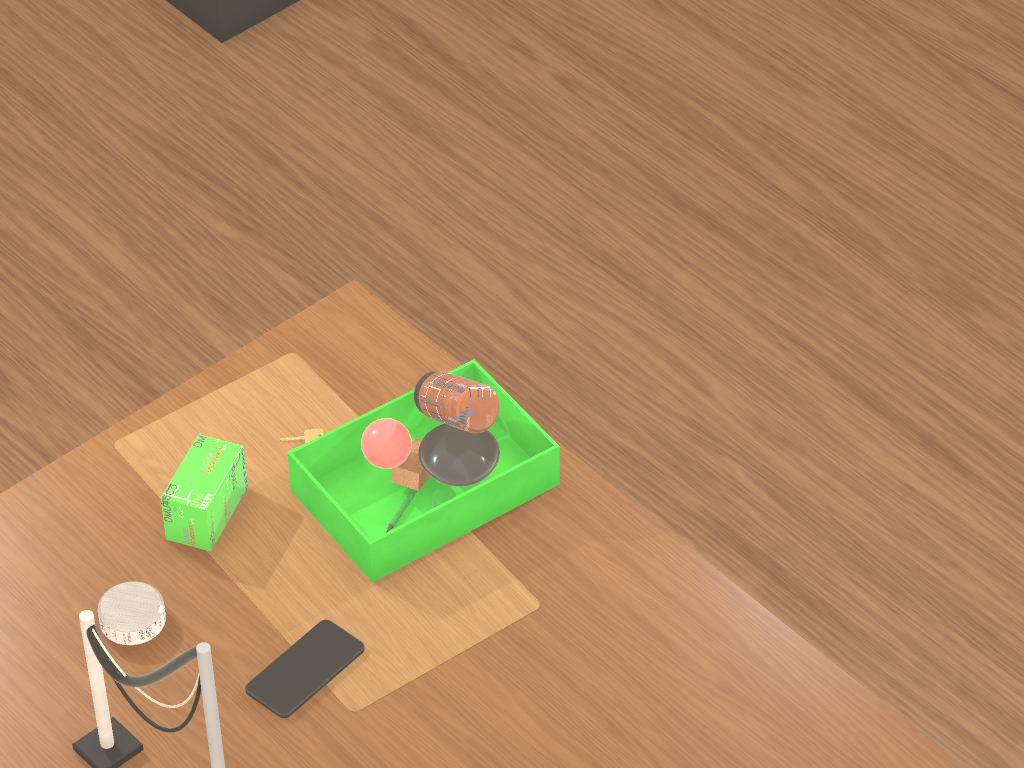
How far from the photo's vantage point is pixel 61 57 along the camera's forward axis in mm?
5931

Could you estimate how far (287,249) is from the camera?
5.557 meters

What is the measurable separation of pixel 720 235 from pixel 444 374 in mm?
1419

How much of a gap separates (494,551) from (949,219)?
169.0 cm

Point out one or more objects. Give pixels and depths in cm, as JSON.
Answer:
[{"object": "jar", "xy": [457, 401], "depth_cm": 417.1}, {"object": "pen", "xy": [401, 510], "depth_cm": 422.7}]

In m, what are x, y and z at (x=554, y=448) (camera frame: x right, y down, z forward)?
(0.056, 0.085, 4.214)

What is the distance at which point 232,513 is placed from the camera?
4.239 meters

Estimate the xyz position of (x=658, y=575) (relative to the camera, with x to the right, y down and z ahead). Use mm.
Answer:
(191, 250, 4157)

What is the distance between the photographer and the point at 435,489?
13.986 ft

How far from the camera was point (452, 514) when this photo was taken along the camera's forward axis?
13.671 ft

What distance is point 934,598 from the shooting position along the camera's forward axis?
196.09 inches

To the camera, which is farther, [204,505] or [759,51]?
[759,51]

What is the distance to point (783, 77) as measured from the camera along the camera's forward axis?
19.251 ft

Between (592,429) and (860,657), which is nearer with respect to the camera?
(860,657)

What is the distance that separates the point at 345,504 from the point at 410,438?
12.8 centimetres

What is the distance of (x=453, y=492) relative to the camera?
4.223 m

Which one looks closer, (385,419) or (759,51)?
(385,419)

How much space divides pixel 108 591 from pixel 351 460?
39.7 centimetres
